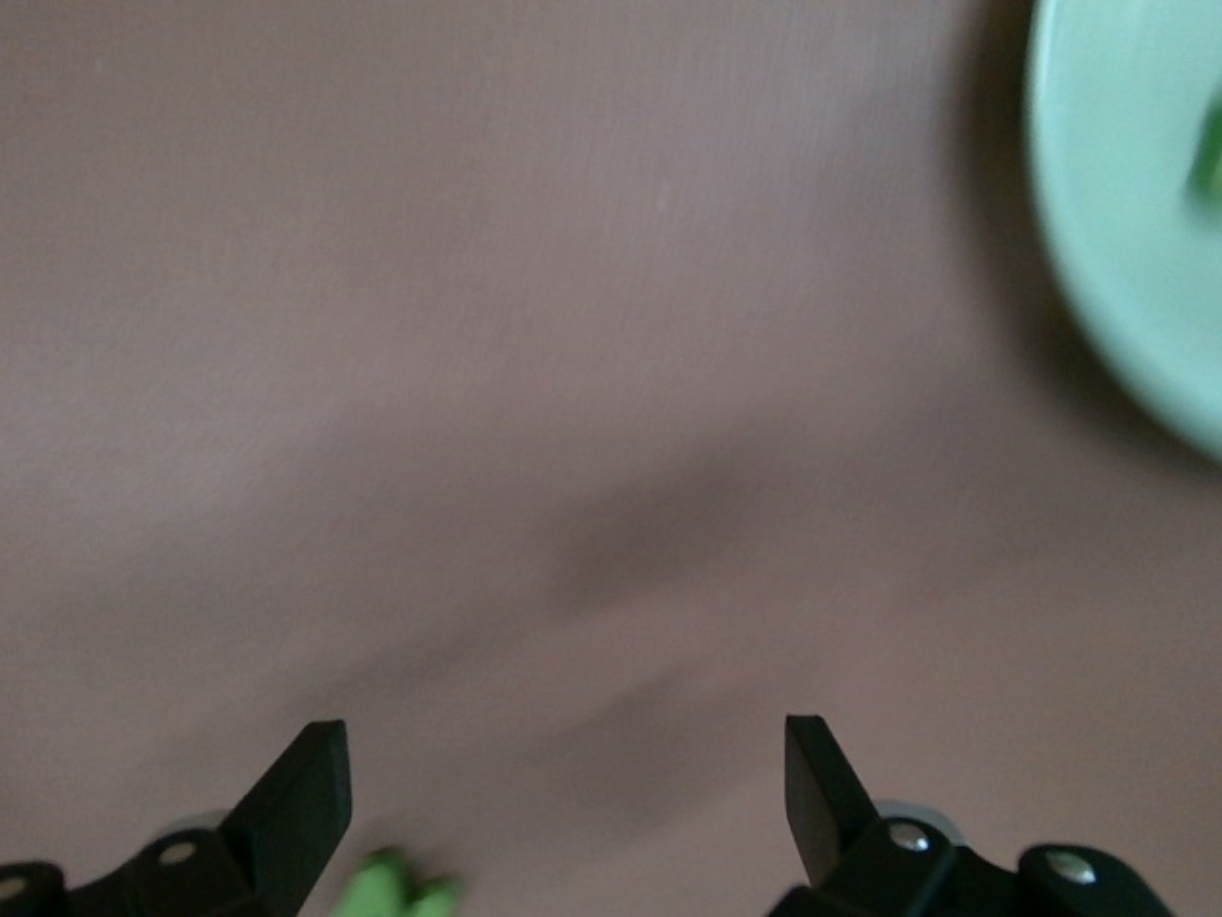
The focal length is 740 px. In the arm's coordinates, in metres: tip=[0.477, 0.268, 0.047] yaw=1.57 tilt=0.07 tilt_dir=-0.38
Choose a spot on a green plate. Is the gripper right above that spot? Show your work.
Green plate: at (1127, 71)
Spot straight below the gripper: (581, 631)
Gap right in the picture: about 0.140 m
Gap up in the picture: about 0.150 m
Picture right, in the arm's axes = (cos(yaw), sin(yaw)) = (cos(1.57), sin(1.57)) = (0.001, 1.000)
Picture up, in the arm's axes = (-sin(yaw), cos(yaw)) = (-1.000, 0.001)
Move = gap right * picture right + gap up * picture up = 0.140 * (0.001, 1.000) + 0.150 * (-1.000, 0.001) = (-0.150, 0.140) m
Goal = tip + move = (0.477, 0.268) + (-0.150, 0.140) = (0.327, 0.408) m
Length of the move = sqrt((-0.150)^2 + 0.140^2) = 0.205 m
Lined up (within 0.02 m)? 0.205 >= 0.02, so no
